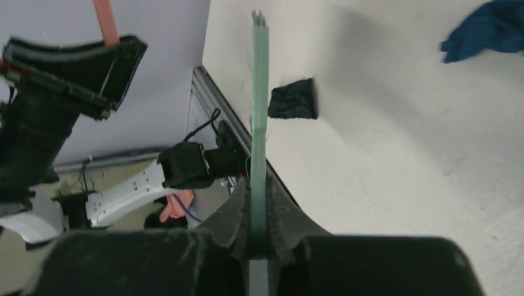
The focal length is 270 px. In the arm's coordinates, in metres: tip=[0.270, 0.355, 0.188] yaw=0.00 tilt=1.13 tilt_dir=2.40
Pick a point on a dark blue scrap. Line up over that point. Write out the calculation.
Dark blue scrap: at (490, 30)
Going straight down, the gripper lands at: (422, 146)
Offset right in the image: about 0.040 m
Offset up in the image: about 0.089 m
Image right, in the arm's axes = (cos(yaw), sin(yaw)) = (cos(0.00), sin(0.00)) = (1.000, 0.000)
Image up, in the arm's axes = (-sin(yaw), cos(yaw)) = (0.000, 1.000)
Move = offset right * image right + offset up * image up = 0.040 * (1.000, 0.000) + 0.089 * (0.000, 1.000) = (0.040, 0.089) m
Target = tip + move = (0.270, 0.355) + (0.040, 0.089) = (0.310, 0.444) m
Length of the move = sqrt(0.040^2 + 0.089^2) = 0.098 m
Lined up before moving (within 0.02 m)? 0.098 >= 0.02, so no
